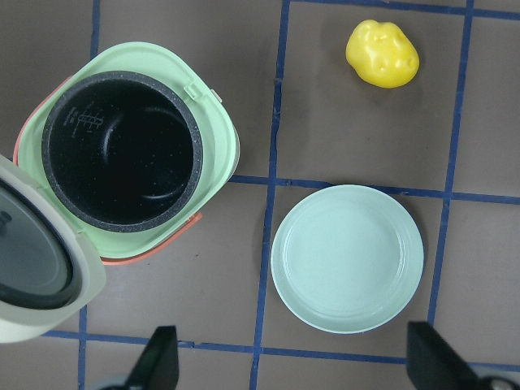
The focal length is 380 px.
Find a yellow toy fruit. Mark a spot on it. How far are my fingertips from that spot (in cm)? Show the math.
Where the fingertips would meet: pixel (290, 333), depth ≈ 16.0 cm
Yellow toy fruit: pixel (383, 54), depth ≈ 44.4 cm
Forward = object depth - fingertip depth = 44.4 - 16.0 = 28.4 cm
Right of the fingertips ≈ 12.9 cm
Down from the fingertips ≈ -22.4 cm
Straight-line distance = sqrt(forward^2 + right^2 + down^2) = sqrt(28.4^2 + 12.9^2 + (-22.4)^2) = 38.4 cm
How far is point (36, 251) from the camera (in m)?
0.29
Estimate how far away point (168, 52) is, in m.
0.33
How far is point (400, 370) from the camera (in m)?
0.54
